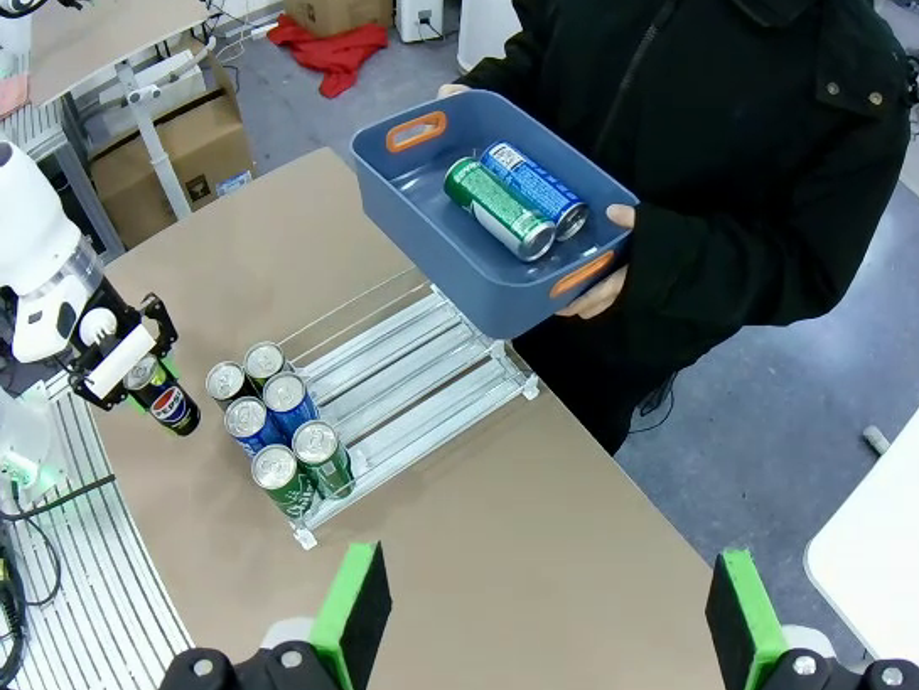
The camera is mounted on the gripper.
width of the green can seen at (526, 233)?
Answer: 4.6 cm
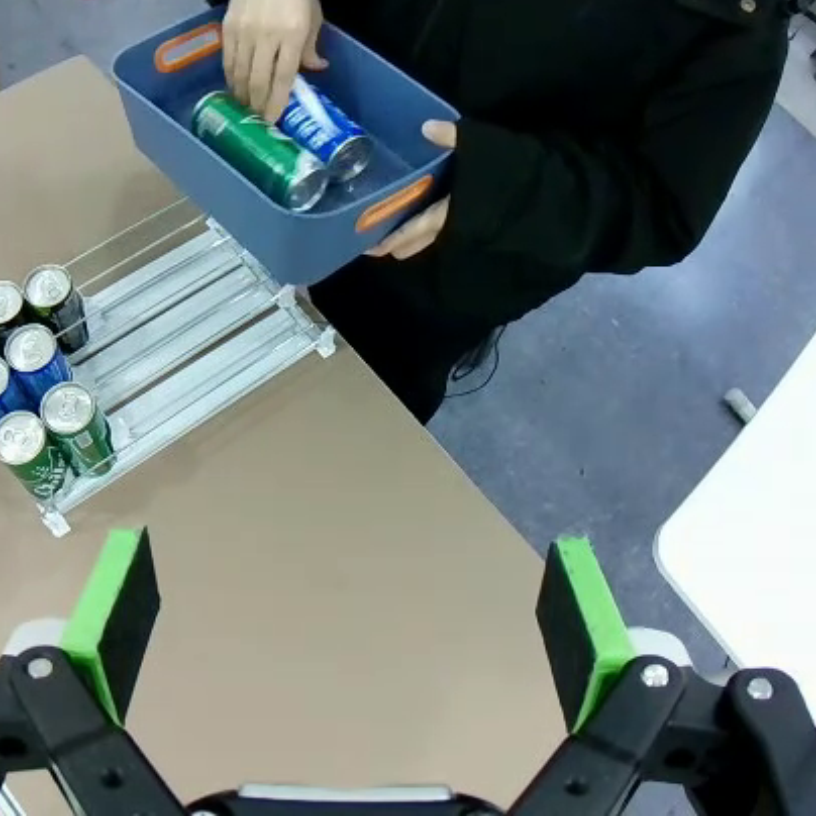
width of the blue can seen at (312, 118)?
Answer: 4.7 cm
